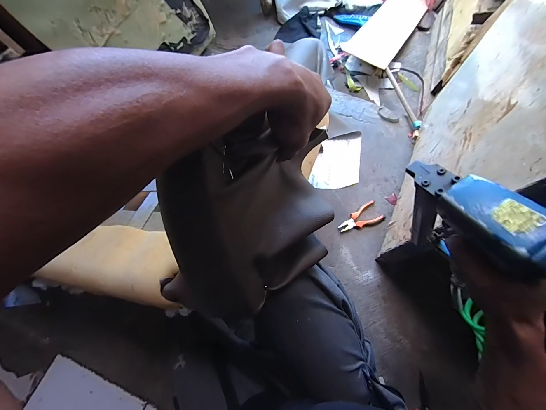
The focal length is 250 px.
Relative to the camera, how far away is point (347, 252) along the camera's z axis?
79.0cm

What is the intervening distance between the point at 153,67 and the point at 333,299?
36.2 centimetres

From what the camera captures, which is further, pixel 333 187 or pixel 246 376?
pixel 333 187

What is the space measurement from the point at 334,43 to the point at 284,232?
1.328 m

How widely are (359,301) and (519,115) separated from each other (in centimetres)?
57.7

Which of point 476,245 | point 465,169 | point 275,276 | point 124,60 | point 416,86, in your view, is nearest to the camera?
point 124,60

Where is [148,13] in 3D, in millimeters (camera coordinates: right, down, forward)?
(-425, -654, 841)

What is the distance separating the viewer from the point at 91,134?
3.72 inches

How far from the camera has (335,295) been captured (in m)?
0.372

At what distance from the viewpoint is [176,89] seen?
123mm

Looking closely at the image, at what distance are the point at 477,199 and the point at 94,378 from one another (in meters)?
0.943

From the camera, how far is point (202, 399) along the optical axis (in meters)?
0.499

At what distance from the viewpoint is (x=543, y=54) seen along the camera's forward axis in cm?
37.8

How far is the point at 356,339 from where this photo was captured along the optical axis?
0.407 m

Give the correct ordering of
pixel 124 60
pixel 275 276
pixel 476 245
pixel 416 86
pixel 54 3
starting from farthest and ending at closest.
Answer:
pixel 416 86, pixel 54 3, pixel 275 276, pixel 476 245, pixel 124 60

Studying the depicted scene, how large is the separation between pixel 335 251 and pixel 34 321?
925mm

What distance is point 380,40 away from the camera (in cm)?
118.7

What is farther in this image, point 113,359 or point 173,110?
point 113,359

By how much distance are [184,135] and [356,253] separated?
0.753 metres

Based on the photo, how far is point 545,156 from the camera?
0.296 meters

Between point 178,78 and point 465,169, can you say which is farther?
point 465,169

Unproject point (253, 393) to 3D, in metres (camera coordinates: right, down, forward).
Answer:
(-0.037, 0.362, 0.473)

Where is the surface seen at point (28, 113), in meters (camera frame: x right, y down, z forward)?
(-0.083, -0.031, 0.083)
